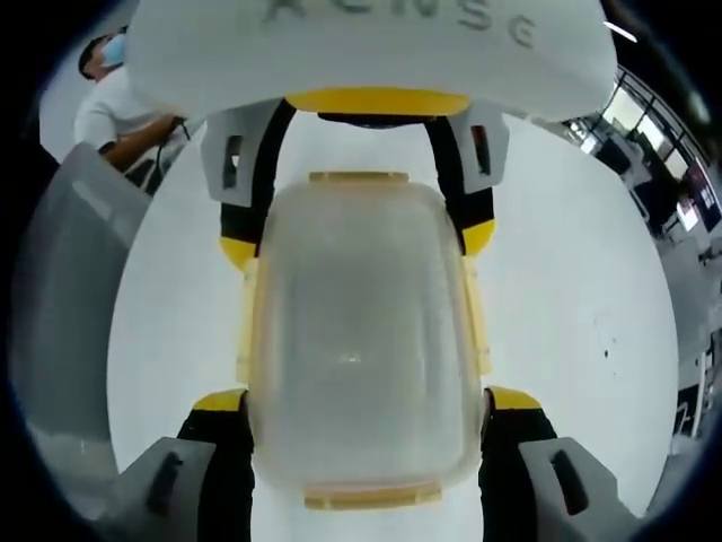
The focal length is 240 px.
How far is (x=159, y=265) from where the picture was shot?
0.610 feet

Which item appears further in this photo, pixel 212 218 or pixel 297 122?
pixel 297 122

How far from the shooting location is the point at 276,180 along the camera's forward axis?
233 millimetres

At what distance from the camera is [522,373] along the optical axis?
0.167 m

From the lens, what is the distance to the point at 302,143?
261mm

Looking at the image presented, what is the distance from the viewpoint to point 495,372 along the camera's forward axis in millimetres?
167

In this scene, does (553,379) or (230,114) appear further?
(553,379)

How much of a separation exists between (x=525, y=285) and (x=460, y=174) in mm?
168

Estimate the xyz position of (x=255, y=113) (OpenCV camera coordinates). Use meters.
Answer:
(-0.041, -0.062, 0.067)

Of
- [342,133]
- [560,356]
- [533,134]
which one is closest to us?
[560,356]

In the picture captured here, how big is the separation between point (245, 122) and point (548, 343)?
28.1cm

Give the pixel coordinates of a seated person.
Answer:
(120, 102)

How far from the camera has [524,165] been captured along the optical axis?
28.7cm

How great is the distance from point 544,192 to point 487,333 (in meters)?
0.255

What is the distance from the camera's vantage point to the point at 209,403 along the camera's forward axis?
3.20 inches

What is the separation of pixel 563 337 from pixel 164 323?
0.399 m

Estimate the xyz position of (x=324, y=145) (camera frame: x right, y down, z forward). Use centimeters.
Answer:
(-5.0, -16.6, 26.1)

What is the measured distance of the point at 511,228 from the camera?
228 mm
